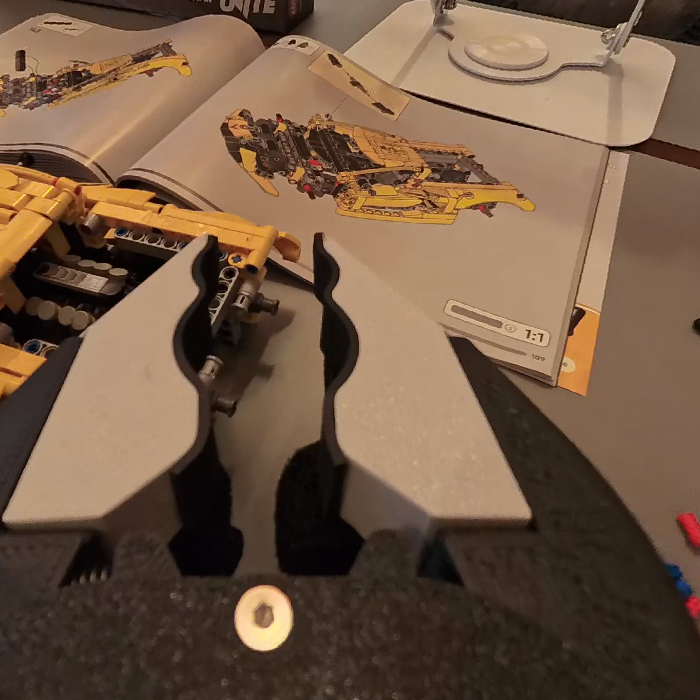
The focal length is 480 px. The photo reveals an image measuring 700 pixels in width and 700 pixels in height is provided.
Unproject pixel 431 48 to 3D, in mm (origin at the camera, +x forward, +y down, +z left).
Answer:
(382, -254, -64)

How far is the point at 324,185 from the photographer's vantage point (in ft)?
0.89

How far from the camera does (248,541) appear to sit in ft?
0.59

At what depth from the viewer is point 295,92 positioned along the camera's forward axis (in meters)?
0.29

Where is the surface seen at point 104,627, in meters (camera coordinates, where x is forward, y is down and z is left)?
(0.049, 0.028, 0.026)

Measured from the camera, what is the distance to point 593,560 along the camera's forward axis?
0.223 ft

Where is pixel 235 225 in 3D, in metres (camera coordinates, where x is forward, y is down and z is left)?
(0.196, -0.055, 0.052)

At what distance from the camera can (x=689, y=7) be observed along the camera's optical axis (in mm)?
2059

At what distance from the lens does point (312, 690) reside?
0.161 ft

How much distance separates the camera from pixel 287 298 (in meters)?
0.24

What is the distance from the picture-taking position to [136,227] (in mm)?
195

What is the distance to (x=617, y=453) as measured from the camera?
214 mm
